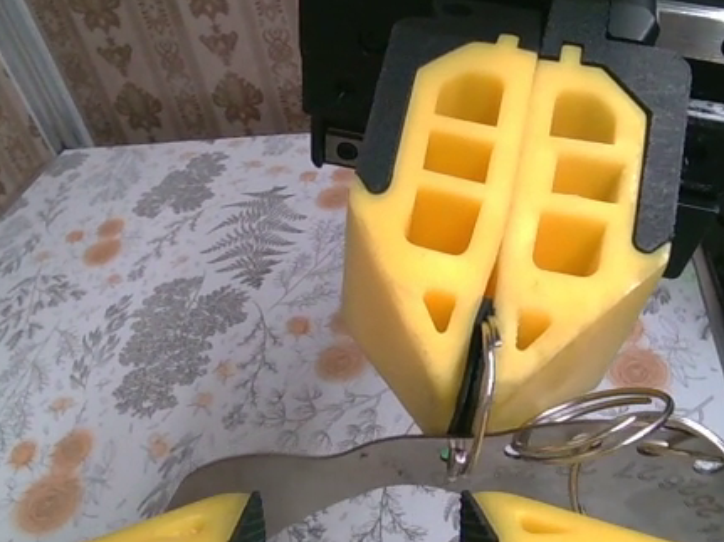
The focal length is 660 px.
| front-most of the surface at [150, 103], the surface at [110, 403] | The surface at [110, 403] |
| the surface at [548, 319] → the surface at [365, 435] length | 34.9 centimeters |
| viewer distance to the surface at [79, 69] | 83.3 centimeters |
